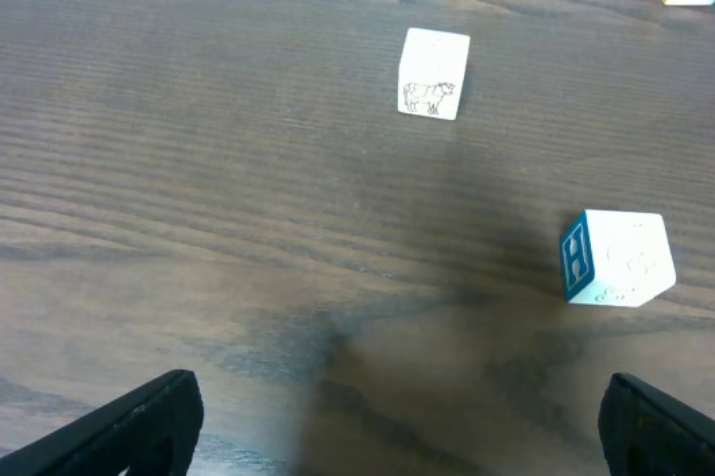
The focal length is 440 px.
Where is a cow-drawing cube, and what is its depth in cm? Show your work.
Position in the image: (435, 74)
Edge pixels: (425, 116), (438, 31)
Size in pixels = √((438 - 425)² + (116 - 31)²) = 86 px
True size ≈ 4.0 cm
Distance = focal length · true size / size in pixels = 440 · 4.0 / 86 = 20.5 cm
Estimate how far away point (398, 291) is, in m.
0.185
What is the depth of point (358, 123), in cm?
22.3
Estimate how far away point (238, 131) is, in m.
0.220
